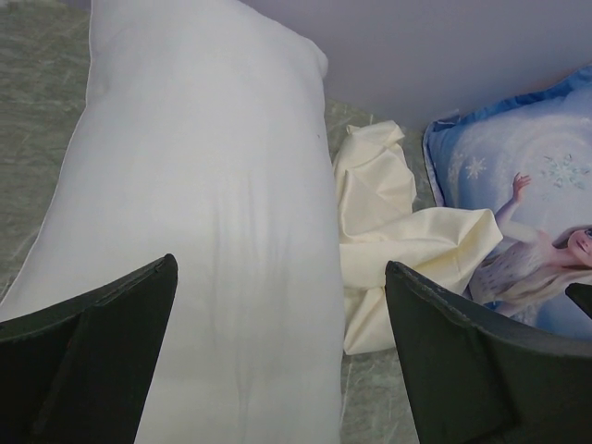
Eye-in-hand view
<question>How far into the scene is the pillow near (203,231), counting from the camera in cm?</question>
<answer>Around 26.5 centimeters</answer>
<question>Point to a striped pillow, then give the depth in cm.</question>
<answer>No striped pillow in view</answer>
